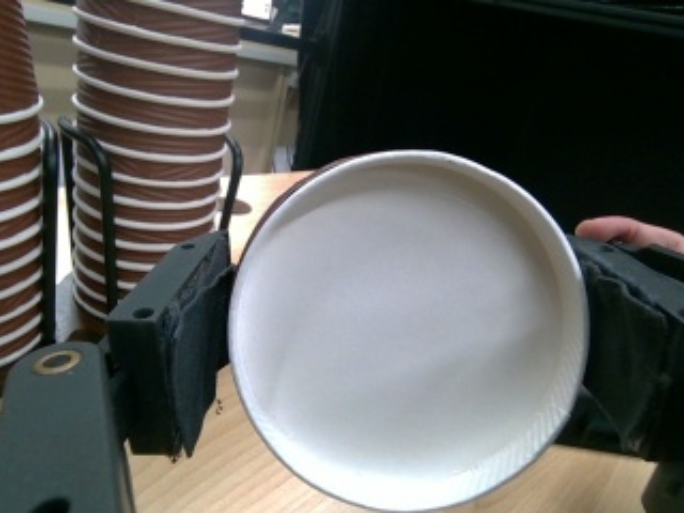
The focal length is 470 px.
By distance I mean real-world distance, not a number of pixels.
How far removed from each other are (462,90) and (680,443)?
146.9cm

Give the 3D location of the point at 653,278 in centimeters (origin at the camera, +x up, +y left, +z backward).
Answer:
(-0.4, -5.5, -8.1)

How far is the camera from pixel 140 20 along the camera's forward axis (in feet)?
0.734

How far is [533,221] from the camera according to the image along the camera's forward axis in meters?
0.086

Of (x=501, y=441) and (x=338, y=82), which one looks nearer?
(x=501, y=441)

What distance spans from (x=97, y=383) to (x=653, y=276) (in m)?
0.091

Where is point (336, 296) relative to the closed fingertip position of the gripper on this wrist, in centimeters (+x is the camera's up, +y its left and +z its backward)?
(-0.6, 1.1, 2.2)

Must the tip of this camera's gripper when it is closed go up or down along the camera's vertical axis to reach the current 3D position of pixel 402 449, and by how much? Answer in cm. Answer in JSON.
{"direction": "down", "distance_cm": 3.5}

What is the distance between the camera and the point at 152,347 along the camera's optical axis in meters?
0.069

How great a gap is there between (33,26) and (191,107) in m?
1.445

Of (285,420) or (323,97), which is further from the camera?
(323,97)

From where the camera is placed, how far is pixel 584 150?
3.952 ft

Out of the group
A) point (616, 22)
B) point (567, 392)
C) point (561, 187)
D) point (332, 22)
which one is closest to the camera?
point (567, 392)

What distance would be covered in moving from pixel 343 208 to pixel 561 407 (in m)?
0.055

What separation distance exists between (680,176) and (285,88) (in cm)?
150.0

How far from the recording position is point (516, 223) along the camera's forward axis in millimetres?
87

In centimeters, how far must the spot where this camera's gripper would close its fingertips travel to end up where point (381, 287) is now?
2.2

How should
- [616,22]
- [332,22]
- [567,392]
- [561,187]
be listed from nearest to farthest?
[567,392] < [616,22] < [561,187] < [332,22]

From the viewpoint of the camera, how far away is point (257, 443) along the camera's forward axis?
10.08 inches

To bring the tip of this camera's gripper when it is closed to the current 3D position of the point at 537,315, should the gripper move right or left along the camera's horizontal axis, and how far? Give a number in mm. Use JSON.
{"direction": "right", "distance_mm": 28}

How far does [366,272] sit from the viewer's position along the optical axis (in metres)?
0.089

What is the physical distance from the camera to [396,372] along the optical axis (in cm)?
9.1

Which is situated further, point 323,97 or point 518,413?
point 323,97

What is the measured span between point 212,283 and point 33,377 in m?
0.033

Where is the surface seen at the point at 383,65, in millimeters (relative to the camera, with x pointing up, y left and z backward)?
(630, -137, -1524)

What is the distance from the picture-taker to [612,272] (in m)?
0.084

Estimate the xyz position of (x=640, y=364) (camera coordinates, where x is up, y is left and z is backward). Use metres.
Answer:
(-0.018, -0.049, -0.075)
